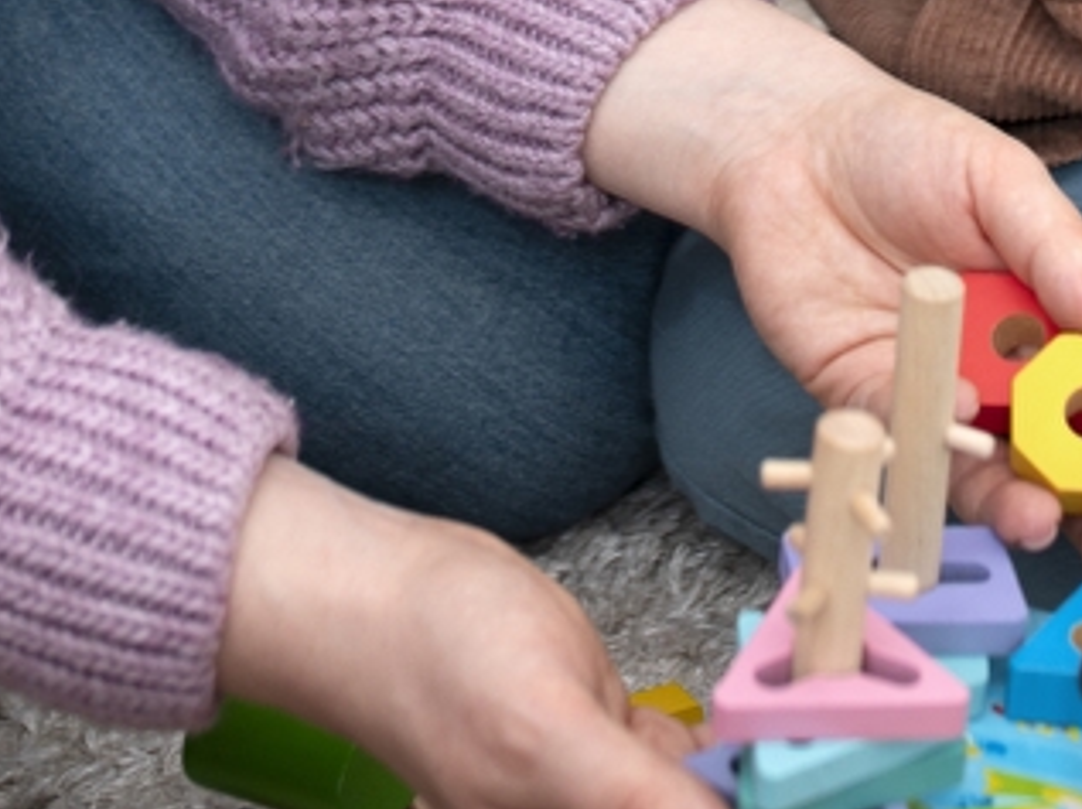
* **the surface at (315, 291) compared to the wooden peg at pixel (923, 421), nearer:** the wooden peg at pixel (923, 421)
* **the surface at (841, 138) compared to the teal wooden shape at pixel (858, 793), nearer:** the teal wooden shape at pixel (858, 793)
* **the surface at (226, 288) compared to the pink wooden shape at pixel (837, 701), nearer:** the pink wooden shape at pixel (837, 701)
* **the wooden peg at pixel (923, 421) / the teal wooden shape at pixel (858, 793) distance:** 8.1 cm
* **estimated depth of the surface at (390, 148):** 103.9 cm
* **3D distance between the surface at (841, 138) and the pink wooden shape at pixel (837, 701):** 21.5 cm
